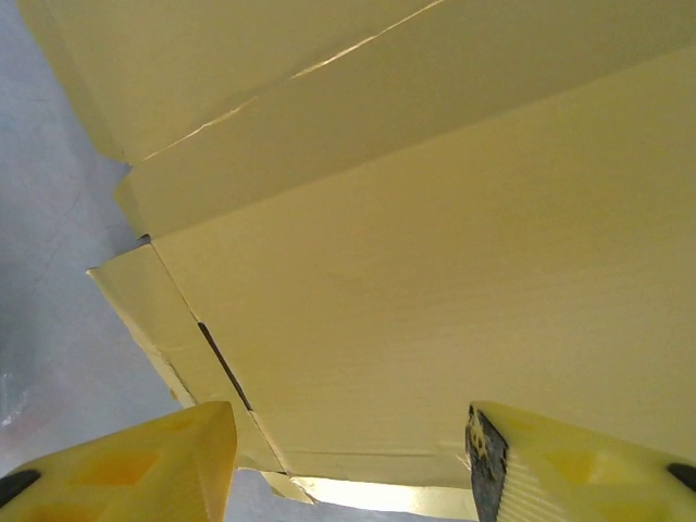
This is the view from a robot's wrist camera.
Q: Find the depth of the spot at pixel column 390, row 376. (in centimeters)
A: 16.8 centimeters
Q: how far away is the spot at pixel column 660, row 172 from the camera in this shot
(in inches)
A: 4.1 inches
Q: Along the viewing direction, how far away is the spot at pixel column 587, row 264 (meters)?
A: 0.120 meters
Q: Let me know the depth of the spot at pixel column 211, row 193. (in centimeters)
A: 16.9 centimeters
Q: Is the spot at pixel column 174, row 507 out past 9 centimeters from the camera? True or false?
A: False
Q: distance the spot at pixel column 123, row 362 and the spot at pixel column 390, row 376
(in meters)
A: 0.172 meters
